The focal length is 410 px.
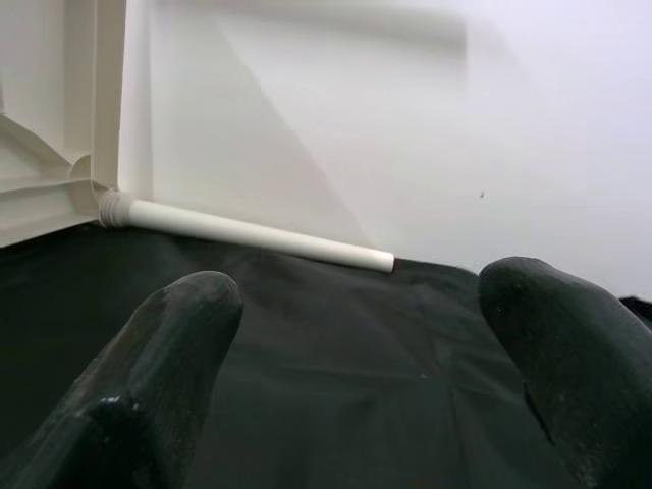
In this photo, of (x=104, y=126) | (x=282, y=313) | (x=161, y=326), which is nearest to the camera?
(x=161, y=326)

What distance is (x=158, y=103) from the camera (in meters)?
0.583

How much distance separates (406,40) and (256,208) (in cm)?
30.5

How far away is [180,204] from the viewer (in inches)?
24.03

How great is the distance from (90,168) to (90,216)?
61 mm

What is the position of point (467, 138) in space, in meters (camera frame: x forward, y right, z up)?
(0.550, 0.191, 0.136)

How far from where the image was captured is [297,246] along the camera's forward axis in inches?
22.12

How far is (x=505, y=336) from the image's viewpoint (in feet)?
0.302

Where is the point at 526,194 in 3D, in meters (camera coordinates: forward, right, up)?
(0.552, 0.272, 0.061)

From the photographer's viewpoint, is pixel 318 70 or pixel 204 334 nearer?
pixel 204 334

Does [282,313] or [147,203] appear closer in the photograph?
[282,313]

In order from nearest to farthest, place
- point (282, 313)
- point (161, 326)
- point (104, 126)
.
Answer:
point (161, 326), point (282, 313), point (104, 126)

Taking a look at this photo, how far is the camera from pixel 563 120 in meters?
0.532

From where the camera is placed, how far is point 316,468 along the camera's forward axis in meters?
0.195

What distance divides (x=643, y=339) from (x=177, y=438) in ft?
0.247

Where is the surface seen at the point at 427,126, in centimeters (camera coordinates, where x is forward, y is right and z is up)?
(55.4, 13.8, 15.2)

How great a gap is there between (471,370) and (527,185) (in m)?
0.339

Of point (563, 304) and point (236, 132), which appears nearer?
point (563, 304)

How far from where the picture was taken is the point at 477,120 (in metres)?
0.545

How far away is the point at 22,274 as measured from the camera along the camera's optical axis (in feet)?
1.234

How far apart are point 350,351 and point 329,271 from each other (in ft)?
0.635

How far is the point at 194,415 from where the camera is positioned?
0.244ft

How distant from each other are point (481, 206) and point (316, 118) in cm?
25.6
